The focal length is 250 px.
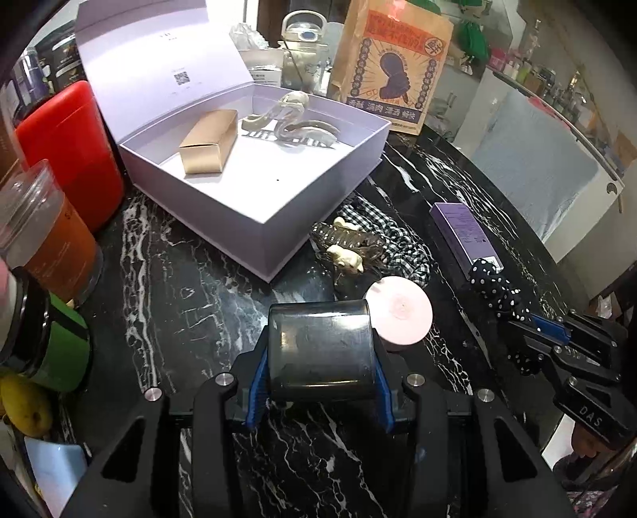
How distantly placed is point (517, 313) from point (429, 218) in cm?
14.6

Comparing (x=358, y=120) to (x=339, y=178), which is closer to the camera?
(x=339, y=178)

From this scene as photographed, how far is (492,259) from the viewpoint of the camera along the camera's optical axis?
19.9 centimetres

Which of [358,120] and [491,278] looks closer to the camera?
[491,278]

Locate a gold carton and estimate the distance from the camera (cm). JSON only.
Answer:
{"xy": [209, 141], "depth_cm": 20.3}

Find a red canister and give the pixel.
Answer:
(73, 152)

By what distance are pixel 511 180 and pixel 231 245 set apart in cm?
89.7

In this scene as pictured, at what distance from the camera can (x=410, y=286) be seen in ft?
0.53

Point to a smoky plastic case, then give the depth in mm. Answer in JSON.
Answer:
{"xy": [320, 350], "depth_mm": 93}

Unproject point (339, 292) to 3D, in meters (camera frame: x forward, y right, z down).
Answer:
(0.175, 0.016, 0.016)

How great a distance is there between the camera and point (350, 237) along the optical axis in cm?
16.3

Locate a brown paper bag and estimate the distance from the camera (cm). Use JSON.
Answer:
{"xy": [392, 67], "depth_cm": 25.4}

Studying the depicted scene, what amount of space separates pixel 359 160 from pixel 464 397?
8.22 inches

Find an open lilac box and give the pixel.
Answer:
[254, 207]

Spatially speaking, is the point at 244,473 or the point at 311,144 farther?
the point at 311,144

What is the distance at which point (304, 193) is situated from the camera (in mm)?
152

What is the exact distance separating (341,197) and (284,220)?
94mm

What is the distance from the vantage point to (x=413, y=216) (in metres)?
0.24

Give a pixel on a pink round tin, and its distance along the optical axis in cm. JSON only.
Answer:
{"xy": [400, 310], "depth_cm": 15.1}

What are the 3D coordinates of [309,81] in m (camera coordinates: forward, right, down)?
(0.383, -0.016, -0.377)

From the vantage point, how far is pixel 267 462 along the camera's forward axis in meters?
0.11

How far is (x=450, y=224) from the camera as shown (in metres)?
0.21

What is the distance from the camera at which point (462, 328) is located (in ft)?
0.57
